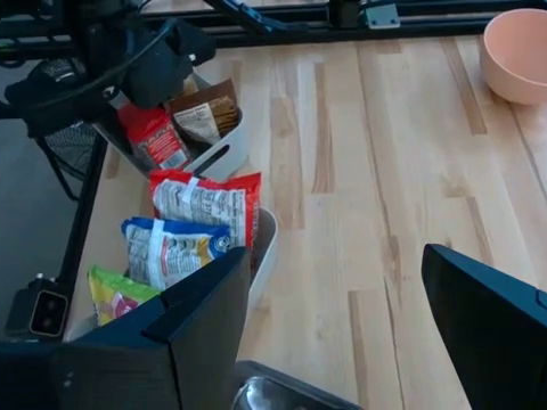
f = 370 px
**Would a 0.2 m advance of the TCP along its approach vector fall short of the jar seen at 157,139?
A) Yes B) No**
A) Yes

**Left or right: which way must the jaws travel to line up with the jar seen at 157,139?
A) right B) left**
B) left

